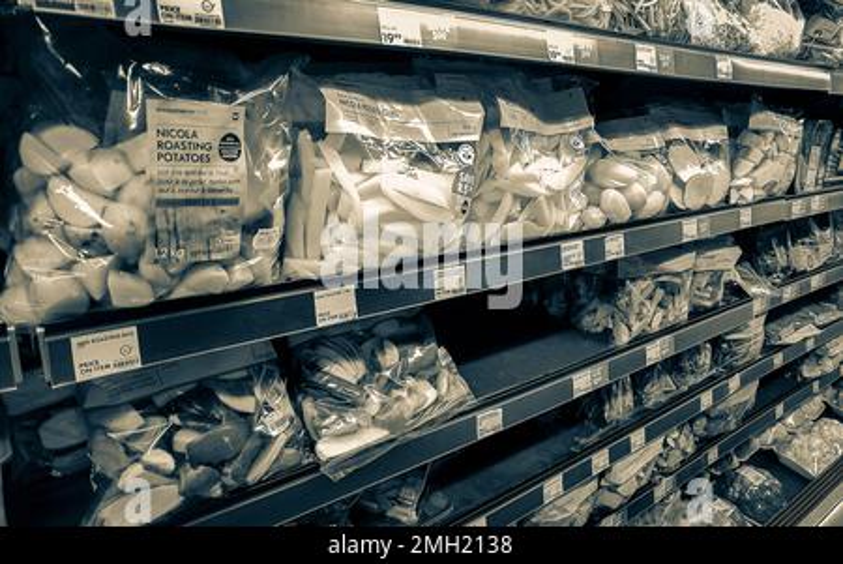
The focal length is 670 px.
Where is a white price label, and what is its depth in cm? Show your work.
Location: (105, 355)
Edge pixels: (73, 362), (139, 345)
Apparent size = √((139 − 73)² + (362 − 345)²) = 68 px
True size ≈ 6.6 cm
Depth = focal length × true size ÷ apparent size = 670 × 6.6 ÷ 68 = 65.0 cm
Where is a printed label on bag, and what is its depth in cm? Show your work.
Location: (197, 178)
Edge pixels: (193, 102), (199, 261)
Apparent size = √((199 − 193)² + (261 − 102)²) = 159 px
True size ≈ 16.2 cm
Depth = focal length × true size ÷ apparent size = 670 × 16.2 ÷ 159 = 68.3 cm
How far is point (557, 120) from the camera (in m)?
1.013
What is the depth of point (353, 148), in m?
0.814
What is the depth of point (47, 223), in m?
0.630
